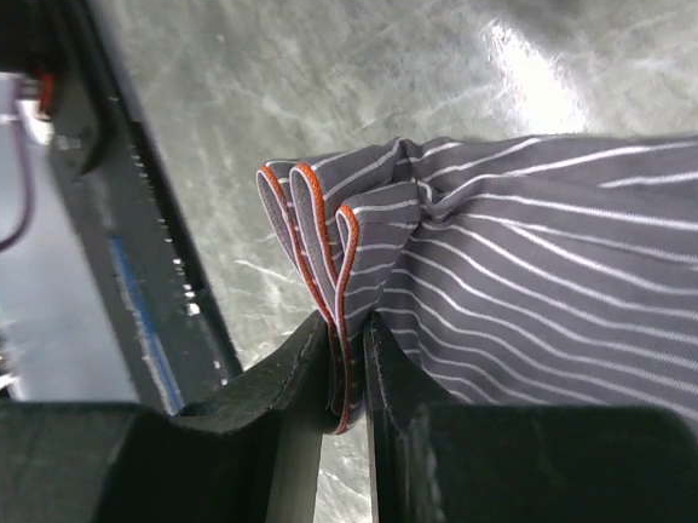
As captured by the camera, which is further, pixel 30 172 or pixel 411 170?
pixel 30 172

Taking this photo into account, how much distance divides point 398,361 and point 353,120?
94 mm

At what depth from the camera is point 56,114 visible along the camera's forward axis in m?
0.319

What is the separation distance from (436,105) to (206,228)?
14.4 centimetres

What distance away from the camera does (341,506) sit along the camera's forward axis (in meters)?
0.213

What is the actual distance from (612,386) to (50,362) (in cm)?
54.0

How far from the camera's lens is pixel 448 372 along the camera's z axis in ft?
0.485

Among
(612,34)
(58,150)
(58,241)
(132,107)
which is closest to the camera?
(612,34)

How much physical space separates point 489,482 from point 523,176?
0.103 metres

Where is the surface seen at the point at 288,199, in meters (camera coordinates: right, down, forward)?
(-0.016, -0.016, 0.126)

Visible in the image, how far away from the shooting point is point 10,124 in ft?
1.355

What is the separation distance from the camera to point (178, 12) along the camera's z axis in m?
0.220

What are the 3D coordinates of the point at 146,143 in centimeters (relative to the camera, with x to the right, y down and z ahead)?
(-11.4, -6.7, 27.2)

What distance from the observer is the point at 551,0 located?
0.113 metres

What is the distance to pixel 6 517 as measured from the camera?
0.030 m

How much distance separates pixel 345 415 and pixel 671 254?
89 mm

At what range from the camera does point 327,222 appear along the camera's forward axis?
0.389ft

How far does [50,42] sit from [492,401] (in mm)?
327

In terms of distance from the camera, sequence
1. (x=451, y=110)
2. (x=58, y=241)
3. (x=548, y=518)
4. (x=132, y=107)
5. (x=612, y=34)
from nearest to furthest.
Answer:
(x=548, y=518) → (x=612, y=34) → (x=451, y=110) → (x=132, y=107) → (x=58, y=241)

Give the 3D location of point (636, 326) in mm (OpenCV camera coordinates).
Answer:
(67, 15, 108)

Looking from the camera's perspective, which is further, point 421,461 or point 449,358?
point 449,358

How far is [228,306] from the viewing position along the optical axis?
0.798 feet

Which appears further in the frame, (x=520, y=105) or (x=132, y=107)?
(x=132, y=107)
